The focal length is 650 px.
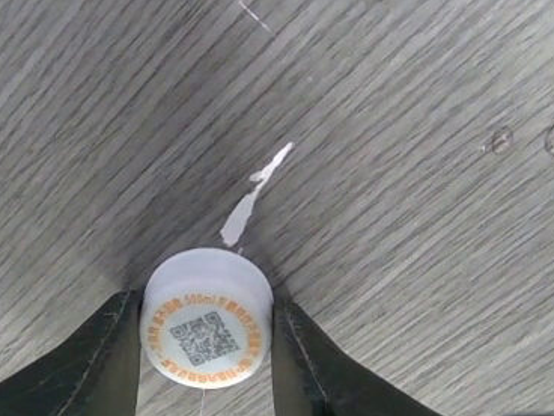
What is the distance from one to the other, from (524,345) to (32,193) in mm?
117

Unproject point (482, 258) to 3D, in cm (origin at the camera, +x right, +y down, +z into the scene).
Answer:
(4.4, 1.1, 14.5)

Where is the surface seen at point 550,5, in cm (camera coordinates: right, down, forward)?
(4.8, -3.6, 12.2)

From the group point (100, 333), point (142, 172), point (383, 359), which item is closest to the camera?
point (100, 333)

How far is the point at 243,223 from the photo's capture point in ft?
0.461

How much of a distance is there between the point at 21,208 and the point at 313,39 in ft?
0.234

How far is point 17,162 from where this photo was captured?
5.27 inches

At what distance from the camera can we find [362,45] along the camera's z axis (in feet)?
0.409

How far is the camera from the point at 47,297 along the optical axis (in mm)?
149

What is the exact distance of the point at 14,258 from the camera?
0.472 ft

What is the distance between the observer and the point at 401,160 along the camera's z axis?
0.441 ft

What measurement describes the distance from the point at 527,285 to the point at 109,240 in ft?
0.305

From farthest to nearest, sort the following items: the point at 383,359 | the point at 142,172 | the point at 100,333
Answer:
the point at 383,359 > the point at 142,172 > the point at 100,333

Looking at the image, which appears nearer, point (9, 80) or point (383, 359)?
point (9, 80)

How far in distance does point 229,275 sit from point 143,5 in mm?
57

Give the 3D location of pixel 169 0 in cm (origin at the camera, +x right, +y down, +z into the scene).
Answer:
(-2.0, -3.8, 12.1)

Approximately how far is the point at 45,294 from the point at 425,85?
9.5 cm

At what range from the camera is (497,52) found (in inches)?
4.94

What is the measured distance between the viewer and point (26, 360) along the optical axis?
157 millimetres

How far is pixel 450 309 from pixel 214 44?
7.9 cm

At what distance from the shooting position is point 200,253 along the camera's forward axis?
5.57 inches

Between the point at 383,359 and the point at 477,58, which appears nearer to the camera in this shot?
the point at 477,58
